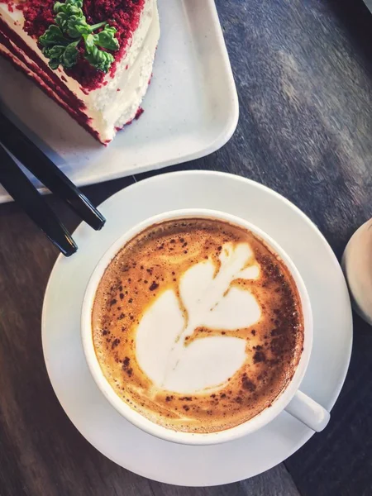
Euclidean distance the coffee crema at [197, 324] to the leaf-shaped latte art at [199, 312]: 0.6 cm
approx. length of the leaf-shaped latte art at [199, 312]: 7.9 cm
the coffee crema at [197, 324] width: 9.9 cm
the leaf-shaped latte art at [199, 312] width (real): 4.8 cm
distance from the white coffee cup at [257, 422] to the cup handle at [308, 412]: 2.4 cm
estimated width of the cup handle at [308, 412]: 1.1 cm
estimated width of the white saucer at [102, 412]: 14.9 cm
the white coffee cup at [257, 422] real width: 10.2 cm
